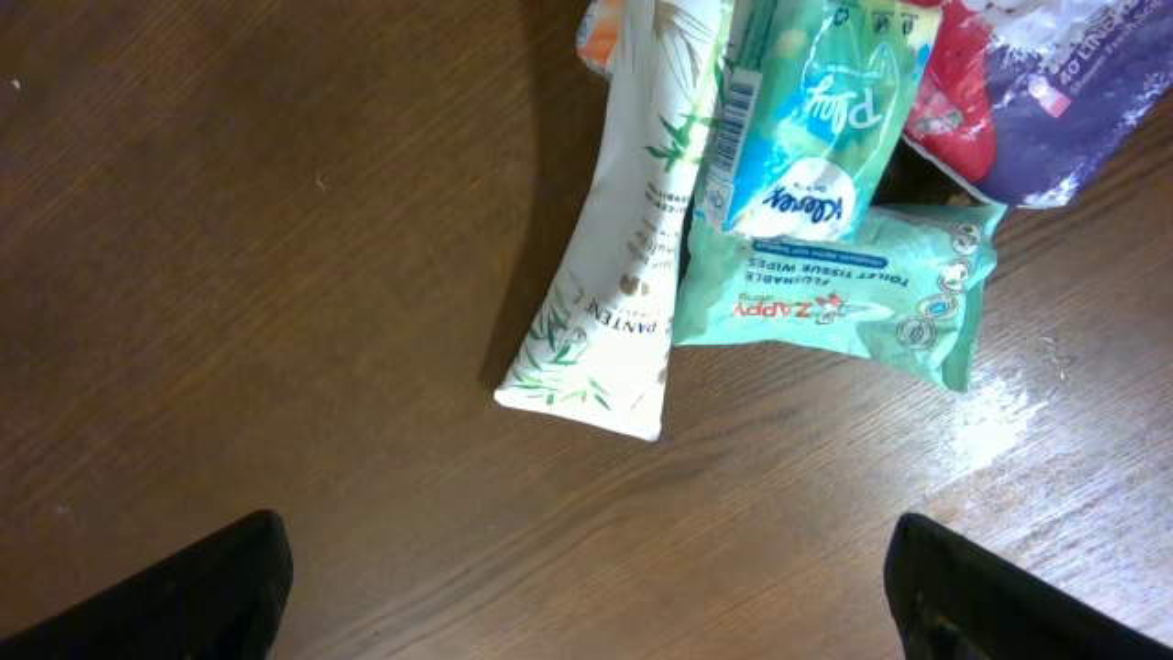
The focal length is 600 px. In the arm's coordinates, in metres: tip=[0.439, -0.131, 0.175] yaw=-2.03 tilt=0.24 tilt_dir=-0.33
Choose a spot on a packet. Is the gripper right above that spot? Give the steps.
Packet: pixel (589, 373)
Going straight down, the gripper lands at: (593, 348)
Offset right in the picture ≈ -0.002 m
Offset up in the picture ≈ -0.012 m
Picture right, in the arm's axes = (cos(yaw), sin(yaw)) = (cos(-2.03), sin(-2.03)) = (-0.443, -0.896)
Picture up, in the arm's axes = (-sin(yaw), cos(yaw)) = (0.896, -0.443)
Move = offset right × picture right + offset up × picture up = -0.002 × (-0.443, -0.896) + (-0.012) × (0.896, -0.443) = (-0.010, 0.007) m
Target = tip + move = (0.439, -0.131) + (-0.010, 0.007) = (0.429, -0.124) m
Length of the move = √((-0.010)² + 0.007²) = 0.012 m
Lined up (within 0.02 m)? 0.012 < 0.02, so yes
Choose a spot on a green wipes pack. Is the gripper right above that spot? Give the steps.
Green wipes pack: pixel (873, 299)
Going straight down, the gripper lands at: (593, 348)
Offset right in the picture ≈ 0.109 m
Offset up in the picture ≈ 0.021 m
Picture right, in the arm's axes = (cos(yaw), sin(yaw)) = (cos(-2.03), sin(-2.03)) = (-0.443, -0.896)
Picture up, in the arm's axes = (-sin(yaw), cos(yaw)) = (0.896, -0.443)
Move = offset right × picture right + offset up × picture up = 0.109 × (-0.443, -0.896) + 0.021 × (0.896, -0.443) = (-0.029, -0.107) m
Target = tip + move = (0.439, -0.131) + (-0.029, -0.107) = (0.410, -0.238) m
Length of the move = √((-0.029)² + (-0.107)²) = 0.111 m
Lined up (within 0.02 m)? 0.111 ≥ 0.02, so no
